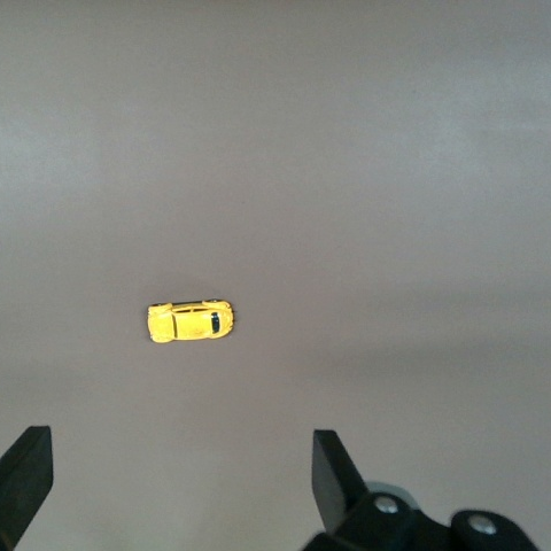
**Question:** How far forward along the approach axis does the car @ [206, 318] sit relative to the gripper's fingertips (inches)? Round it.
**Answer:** About 14 in.

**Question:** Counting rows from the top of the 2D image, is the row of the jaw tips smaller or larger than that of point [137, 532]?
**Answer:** Smaller.

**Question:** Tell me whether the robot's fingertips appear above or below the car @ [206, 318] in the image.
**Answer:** Below.

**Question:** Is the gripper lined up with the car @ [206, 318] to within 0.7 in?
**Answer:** no

